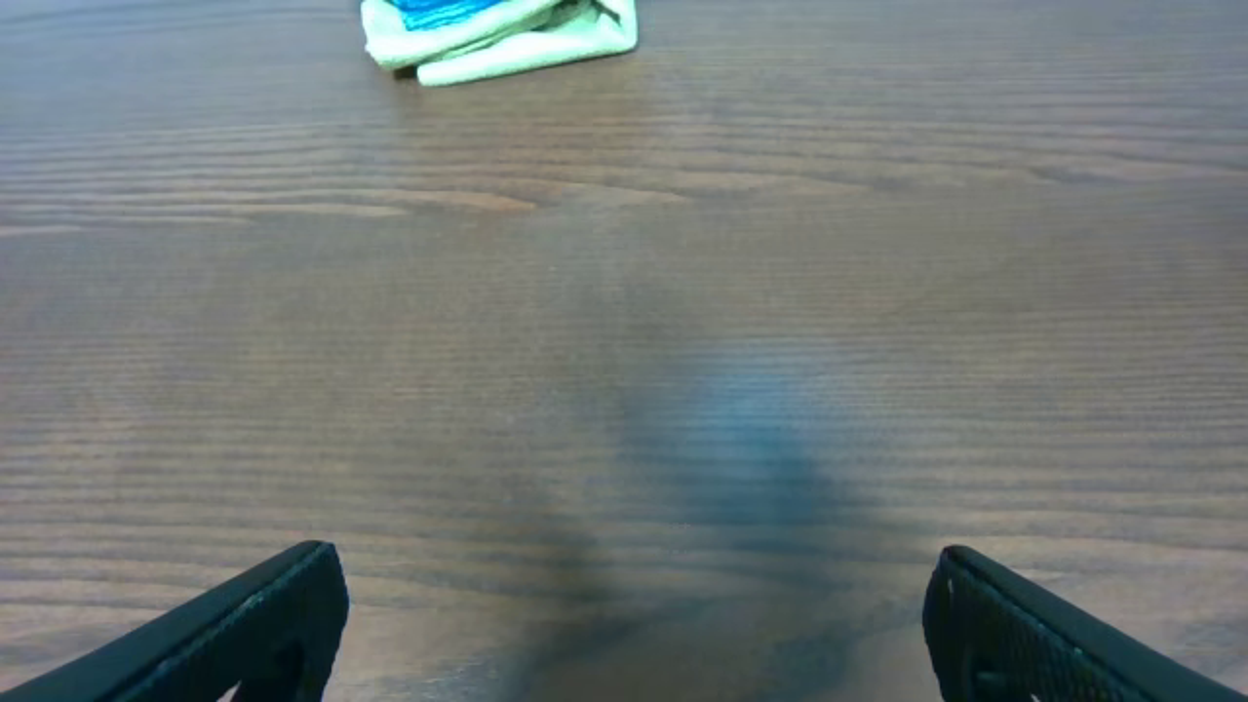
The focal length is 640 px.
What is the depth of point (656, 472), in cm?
22.2
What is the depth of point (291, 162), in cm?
32.9
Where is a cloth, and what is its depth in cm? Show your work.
Pixel: (470, 39)
Edges: (367, 42), (636, 42)
Size in pixels = 636 - 367 = 269 px
True size ≈ 15.1 cm
Distance from the camera = focal length * true size / size in pixels = 640 * 15.1 / 269 = 35.9 cm
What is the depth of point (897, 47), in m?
0.375
